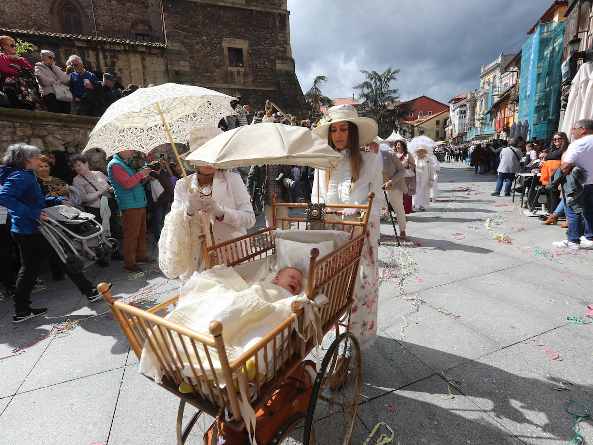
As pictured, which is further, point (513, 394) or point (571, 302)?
point (571, 302)

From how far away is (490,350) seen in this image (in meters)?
2.52

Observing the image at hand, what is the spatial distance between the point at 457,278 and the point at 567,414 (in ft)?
7.07

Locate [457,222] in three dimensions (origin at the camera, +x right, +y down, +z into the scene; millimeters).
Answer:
(3911, -7, 6985)

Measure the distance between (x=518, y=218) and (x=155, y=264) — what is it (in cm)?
818

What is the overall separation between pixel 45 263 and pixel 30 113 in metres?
2.86

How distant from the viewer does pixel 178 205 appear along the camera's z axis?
2.43 metres

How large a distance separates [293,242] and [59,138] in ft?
21.1

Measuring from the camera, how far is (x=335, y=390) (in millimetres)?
2082

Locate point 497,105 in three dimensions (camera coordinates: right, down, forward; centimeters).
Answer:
(2372, -1385, 3403)

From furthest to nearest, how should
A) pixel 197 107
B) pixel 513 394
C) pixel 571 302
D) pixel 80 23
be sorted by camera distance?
pixel 80 23, pixel 571 302, pixel 197 107, pixel 513 394

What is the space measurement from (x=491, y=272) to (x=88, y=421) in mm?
4764

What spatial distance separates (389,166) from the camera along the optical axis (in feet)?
18.2

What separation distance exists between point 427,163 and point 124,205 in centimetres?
750

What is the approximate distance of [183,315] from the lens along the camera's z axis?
4.29ft

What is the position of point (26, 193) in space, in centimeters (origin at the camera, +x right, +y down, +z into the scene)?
(-307, -33, 321)

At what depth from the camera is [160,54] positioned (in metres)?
14.9

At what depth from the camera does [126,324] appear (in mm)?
1261

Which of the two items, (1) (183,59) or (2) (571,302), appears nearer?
(2) (571,302)

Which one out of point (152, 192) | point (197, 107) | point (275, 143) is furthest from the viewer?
point (152, 192)

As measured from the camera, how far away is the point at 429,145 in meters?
8.56

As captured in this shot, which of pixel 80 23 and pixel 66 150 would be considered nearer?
pixel 66 150

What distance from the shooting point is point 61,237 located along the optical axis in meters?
3.46
